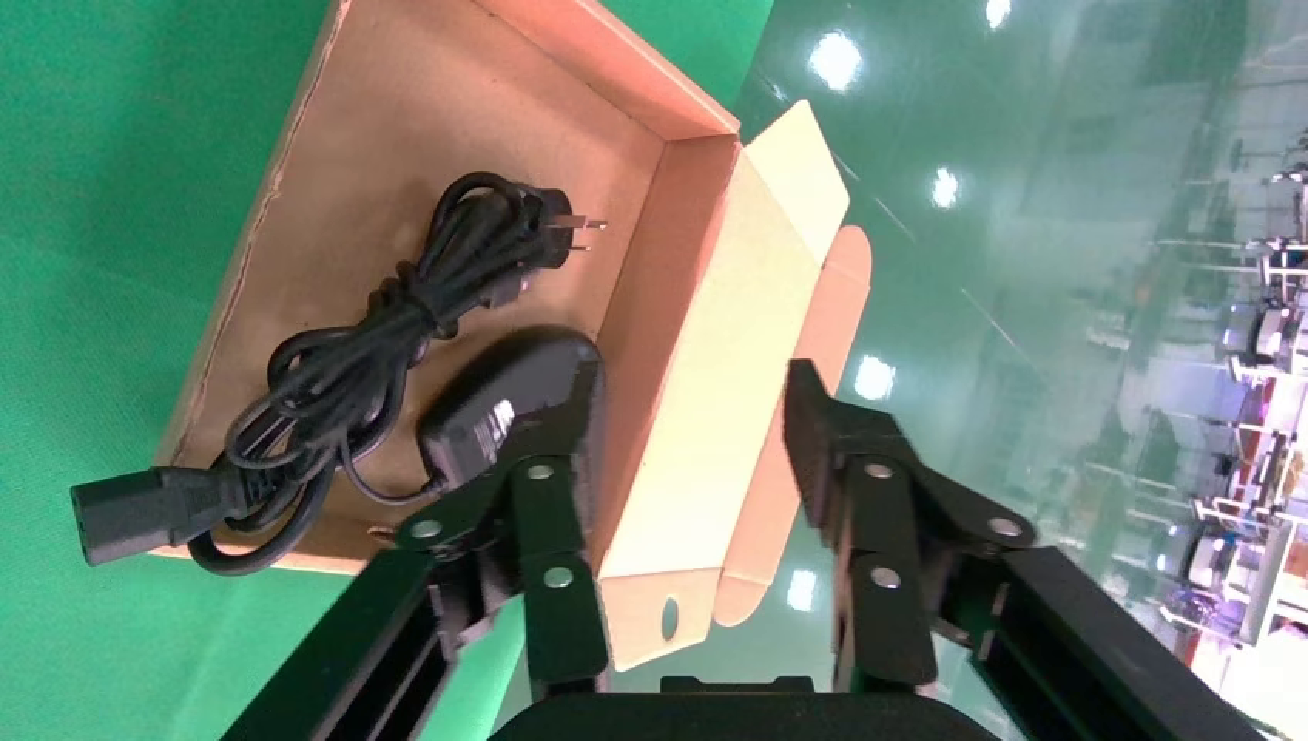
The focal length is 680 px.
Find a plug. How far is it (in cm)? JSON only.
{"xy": [142, 510], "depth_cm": 20.3}
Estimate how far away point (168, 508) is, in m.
0.208
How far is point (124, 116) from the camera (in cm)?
21.3
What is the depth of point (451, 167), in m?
0.286
